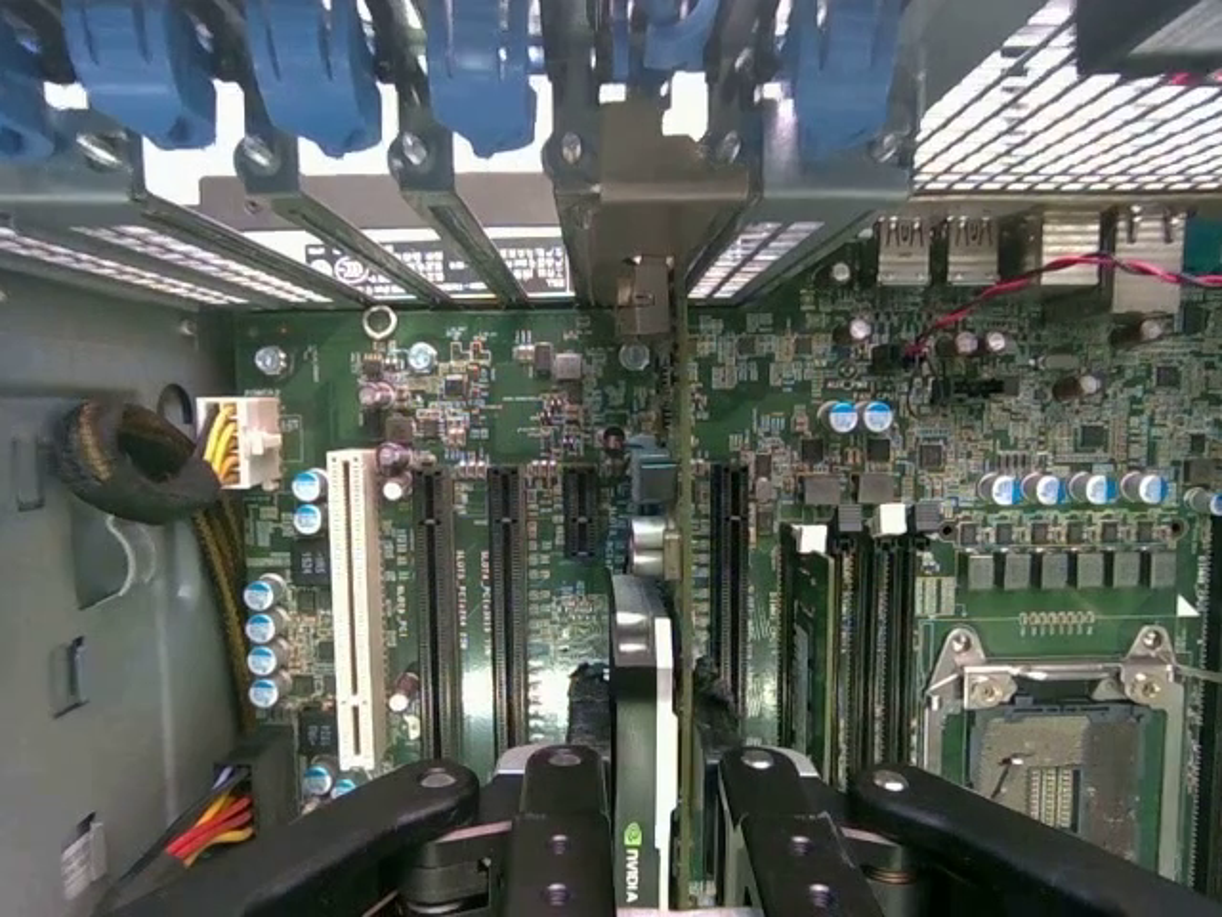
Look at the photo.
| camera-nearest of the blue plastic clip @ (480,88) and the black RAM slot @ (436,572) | The blue plastic clip |
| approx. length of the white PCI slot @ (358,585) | 8.6 cm |
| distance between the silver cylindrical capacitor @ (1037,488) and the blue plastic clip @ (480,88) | 18.4 cm |
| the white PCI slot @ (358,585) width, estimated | 1.3 cm |
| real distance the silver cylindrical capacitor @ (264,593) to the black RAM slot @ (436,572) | 4.7 cm |
